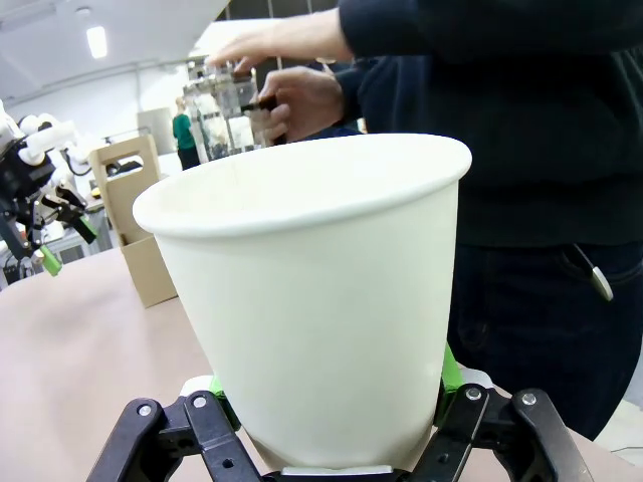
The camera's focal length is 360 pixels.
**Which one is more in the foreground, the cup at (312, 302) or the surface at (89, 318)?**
In this photo, of the cup at (312, 302) and the surface at (89, 318), the one closer to the camera is the cup at (312, 302).

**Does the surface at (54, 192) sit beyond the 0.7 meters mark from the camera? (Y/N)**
N

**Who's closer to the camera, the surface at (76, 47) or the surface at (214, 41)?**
Looking at the surface at (76, 47) and the surface at (214, 41), the camera sits closer to the surface at (76, 47).

